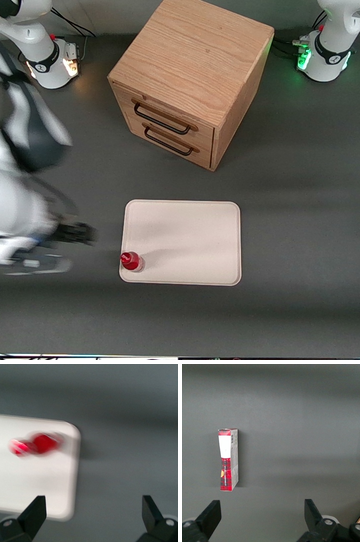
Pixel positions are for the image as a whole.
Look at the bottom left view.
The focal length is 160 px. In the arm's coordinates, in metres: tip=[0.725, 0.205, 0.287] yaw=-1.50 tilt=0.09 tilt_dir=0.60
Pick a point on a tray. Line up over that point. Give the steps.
Tray: at (16, 485)
Going straight down, the gripper lands at: (104, 456)
Gap right in the picture ≈ -0.248 m
Gap up in the picture ≈ -0.078 m
Picture right, in the arm's axes = (cos(yaw), sin(yaw)) = (cos(-1.50), sin(-1.50)) = (0.071, -0.997)
Picture up, in the arm's axes = (-sin(yaw), cos(yaw)) = (0.997, 0.071)
Move = gap right × picture right + gap up × picture up = -0.248 × (0.071, -0.997) + (-0.078) × (0.997, 0.071) = (-0.095, 0.242) m
Goal = tip + move = (0.725, 0.205) + (-0.095, 0.242) = (0.630, 0.447) m
Distance to move = √((-0.095)² + 0.242²) = 0.260 m
Lined up already (within 0.02 m)? 0.260 ≥ 0.02, so no
